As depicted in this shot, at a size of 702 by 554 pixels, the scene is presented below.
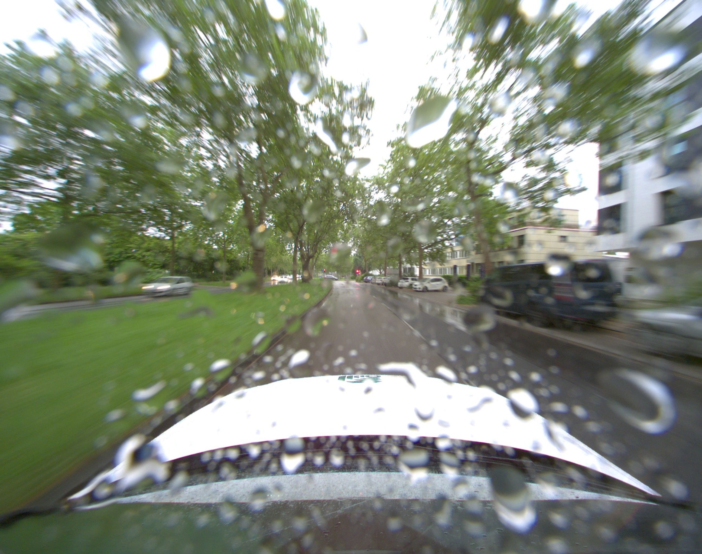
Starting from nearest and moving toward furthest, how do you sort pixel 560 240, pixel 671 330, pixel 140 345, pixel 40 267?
pixel 140 345, pixel 671 330, pixel 40 267, pixel 560 240

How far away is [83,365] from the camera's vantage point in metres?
3.56

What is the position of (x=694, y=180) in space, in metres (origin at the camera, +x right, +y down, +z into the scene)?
(19.07, -5.30, 14.78)

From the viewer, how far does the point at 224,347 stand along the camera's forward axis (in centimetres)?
465

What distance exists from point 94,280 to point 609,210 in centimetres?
4429

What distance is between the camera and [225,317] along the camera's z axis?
656 cm

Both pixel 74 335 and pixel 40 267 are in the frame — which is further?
pixel 40 267

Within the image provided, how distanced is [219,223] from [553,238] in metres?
38.1

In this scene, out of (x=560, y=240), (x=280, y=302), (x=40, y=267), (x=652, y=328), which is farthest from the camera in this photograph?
(x=560, y=240)

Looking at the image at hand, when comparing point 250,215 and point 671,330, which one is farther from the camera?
point 250,215

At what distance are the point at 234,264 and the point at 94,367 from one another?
201ft

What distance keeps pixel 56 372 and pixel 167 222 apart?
1024 inches

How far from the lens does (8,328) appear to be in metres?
5.17

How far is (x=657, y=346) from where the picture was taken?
496 cm

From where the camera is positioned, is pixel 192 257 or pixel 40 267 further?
pixel 192 257

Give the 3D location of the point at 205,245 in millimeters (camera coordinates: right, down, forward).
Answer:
(-23360, -4585, 40809)

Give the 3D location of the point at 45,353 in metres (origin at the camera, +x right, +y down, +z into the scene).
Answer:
(-4.37, 1.09, 3.70)

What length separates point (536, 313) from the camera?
8.14 metres

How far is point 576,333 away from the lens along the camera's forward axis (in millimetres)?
6958

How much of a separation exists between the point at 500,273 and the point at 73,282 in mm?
32478

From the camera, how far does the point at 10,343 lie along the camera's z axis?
4.39m

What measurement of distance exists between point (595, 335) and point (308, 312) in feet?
29.2

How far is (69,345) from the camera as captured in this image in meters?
4.04
